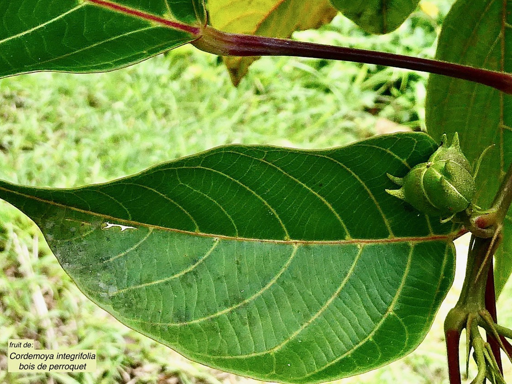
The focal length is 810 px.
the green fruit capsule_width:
1.3 cm
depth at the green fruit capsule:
14.1 cm
